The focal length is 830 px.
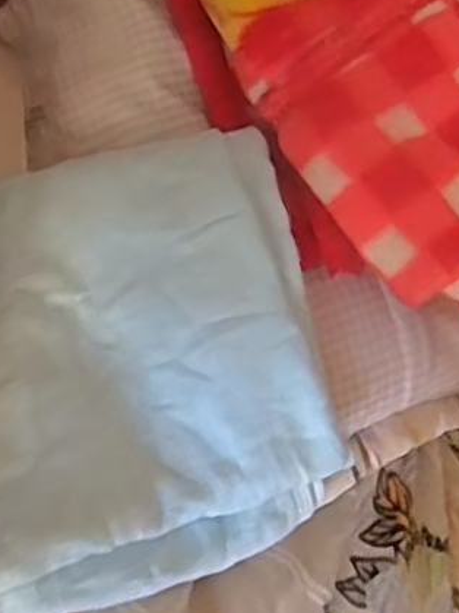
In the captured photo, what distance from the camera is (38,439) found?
0.516 metres

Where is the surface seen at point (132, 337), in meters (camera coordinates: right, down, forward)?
(-0.066, 0.019, 0.572)

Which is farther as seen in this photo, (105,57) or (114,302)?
(105,57)

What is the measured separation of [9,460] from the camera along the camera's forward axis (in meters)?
0.503

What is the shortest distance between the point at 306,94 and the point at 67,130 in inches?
7.63

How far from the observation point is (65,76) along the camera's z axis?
64.2 cm

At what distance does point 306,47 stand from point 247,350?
8.60 inches

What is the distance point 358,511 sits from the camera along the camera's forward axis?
67.0 cm

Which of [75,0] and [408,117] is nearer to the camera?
[408,117]

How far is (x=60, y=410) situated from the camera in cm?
53.3

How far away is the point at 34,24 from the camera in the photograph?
0.680 meters

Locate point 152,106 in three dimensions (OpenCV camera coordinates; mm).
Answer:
(-60, -156, 632)

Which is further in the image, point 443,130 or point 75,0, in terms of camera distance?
point 75,0

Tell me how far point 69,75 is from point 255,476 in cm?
33.4

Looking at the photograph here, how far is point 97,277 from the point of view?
58.0 centimetres

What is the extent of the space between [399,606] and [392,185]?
0.327 metres

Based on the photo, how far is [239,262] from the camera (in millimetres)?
581

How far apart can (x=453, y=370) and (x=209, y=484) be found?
0.259m

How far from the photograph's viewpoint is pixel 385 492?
69.8 centimetres

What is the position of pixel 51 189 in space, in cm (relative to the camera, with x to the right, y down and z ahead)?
(-12.7, -8.4, 58.9)

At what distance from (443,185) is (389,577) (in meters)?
0.304
